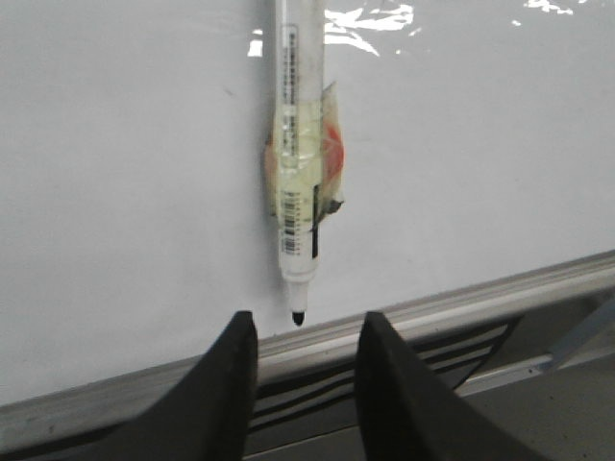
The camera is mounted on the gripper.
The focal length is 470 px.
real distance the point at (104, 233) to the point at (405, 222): 12 centimetres
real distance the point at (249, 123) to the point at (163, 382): 12 centimetres
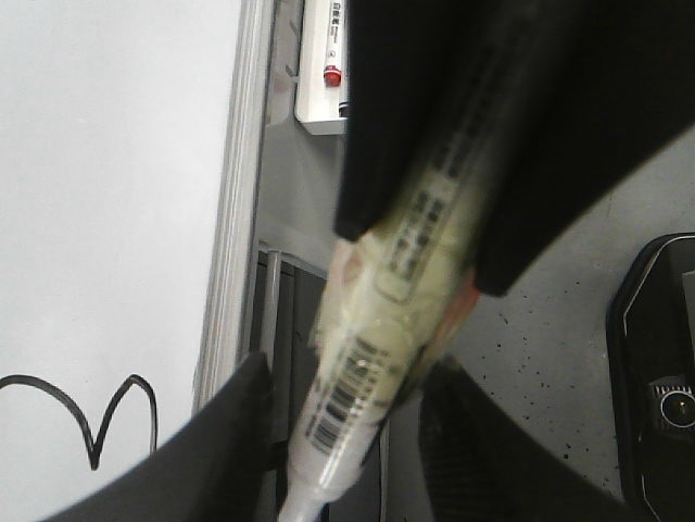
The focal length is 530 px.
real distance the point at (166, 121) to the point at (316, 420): 21 centimetres
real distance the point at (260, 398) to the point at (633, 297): 89 centimetres
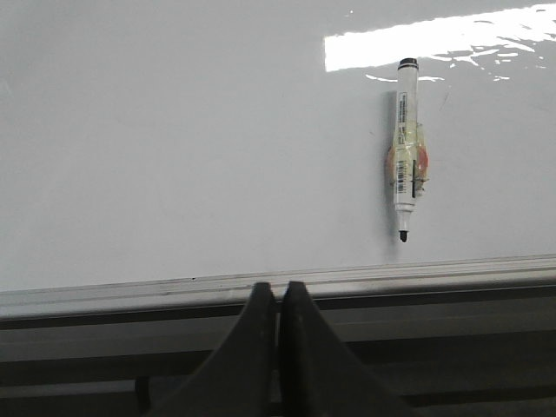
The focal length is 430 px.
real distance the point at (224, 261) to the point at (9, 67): 26 centimetres
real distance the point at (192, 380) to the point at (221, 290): 25 centimetres
